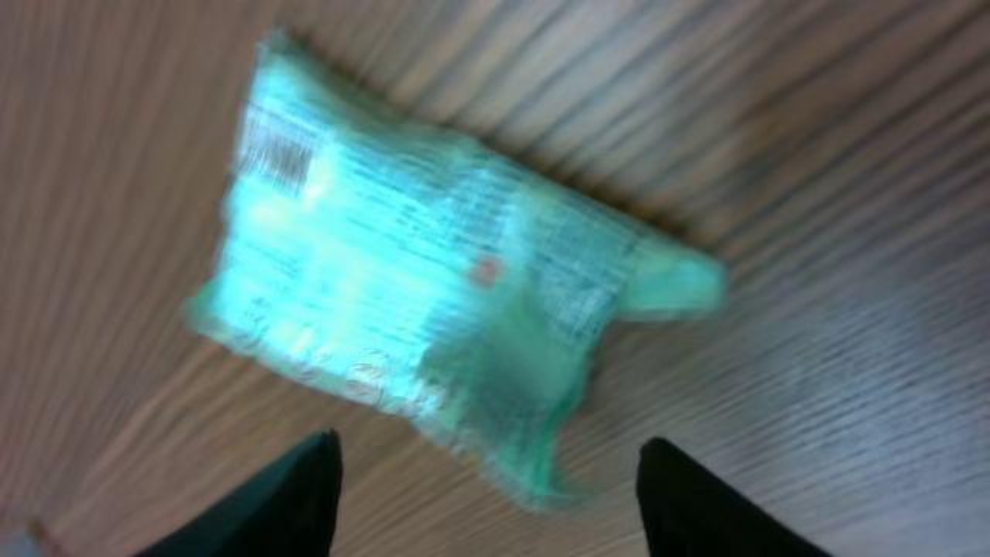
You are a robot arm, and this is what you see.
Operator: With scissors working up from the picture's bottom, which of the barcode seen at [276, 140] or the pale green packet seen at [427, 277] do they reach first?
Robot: the pale green packet
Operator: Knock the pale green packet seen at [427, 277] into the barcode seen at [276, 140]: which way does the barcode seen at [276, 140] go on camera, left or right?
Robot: left
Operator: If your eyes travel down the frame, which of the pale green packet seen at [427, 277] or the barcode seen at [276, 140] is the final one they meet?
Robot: the pale green packet
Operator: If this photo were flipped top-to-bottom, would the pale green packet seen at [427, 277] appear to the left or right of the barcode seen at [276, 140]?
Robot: right
